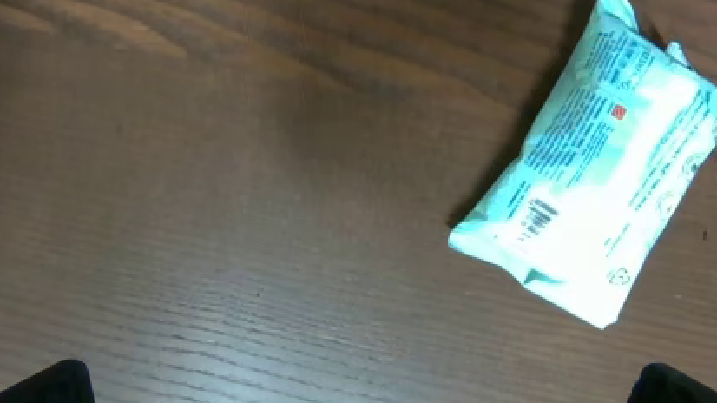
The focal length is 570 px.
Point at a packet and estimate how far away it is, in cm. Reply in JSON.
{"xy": [568, 219], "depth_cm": 23.9}
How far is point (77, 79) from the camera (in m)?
0.258
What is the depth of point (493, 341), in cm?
26.5
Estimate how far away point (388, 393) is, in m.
0.263
